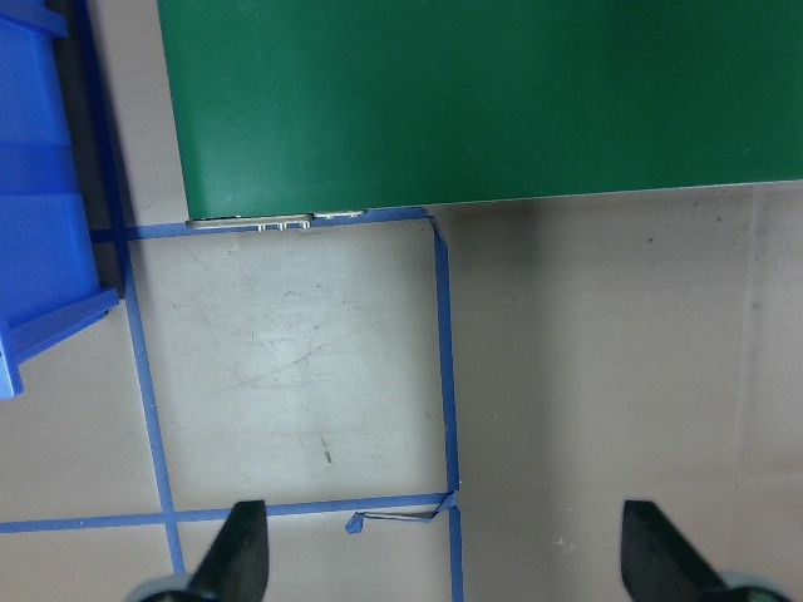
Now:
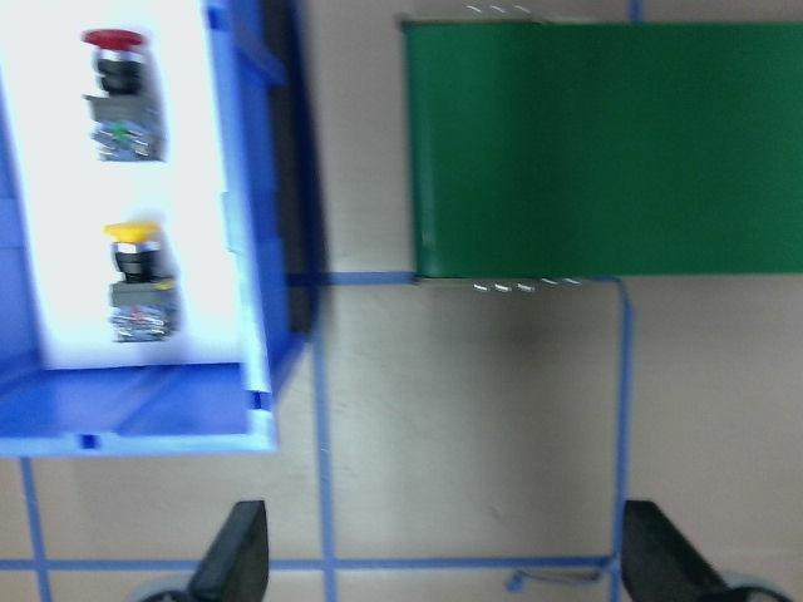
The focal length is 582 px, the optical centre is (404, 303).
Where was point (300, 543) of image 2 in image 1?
[137, 499]
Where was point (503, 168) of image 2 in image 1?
[261, 104]
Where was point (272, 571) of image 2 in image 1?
[116, 527]
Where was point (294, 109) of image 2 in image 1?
[77, 61]
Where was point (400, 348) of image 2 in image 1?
[215, 298]
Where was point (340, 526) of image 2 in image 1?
[177, 479]
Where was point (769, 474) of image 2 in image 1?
[597, 404]
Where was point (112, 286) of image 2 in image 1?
out of view
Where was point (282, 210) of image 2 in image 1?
[78, 164]
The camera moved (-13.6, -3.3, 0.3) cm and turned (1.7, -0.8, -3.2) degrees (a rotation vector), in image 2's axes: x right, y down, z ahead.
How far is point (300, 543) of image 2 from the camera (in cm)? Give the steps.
In image 1: (137, 499)
Lens distortion: small
Without the rotation = (137, 499) rotated by (-1.7, 0.8, 3.2) degrees = (133, 502)
Disparity in x = 133 - 300 = -167 px
Pixels from centre = 133 - 404 = -271 px
Depth = (focal length * move right - pixels from centre * move ahead) / disparity = (582 * (-13.6) - (-271) * 0.3) / (-167) = (-7915.2 - (-81.3)) / (-167) = -7833.9 / (-167) = 46.9 cm
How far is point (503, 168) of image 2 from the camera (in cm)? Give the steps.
In image 1: (261, 104)
Lens distortion: small
Without the rotation = (261, 104) rotated by (-1.7, 0.8, 3.2) degrees = (282, 116)
Disparity in x = 282 - 503 = -221 px
Pixels from centre = 282 - 404 = -122 px
Depth = (focal length * move right - pixels from centre * move ahead) / disparity = (582 * (-13.6) - (-122) * 0.3) / (-221) = (-7915.2 - (-36.6)) / (-221) = -7878.6 / (-221) = 35.6 cm
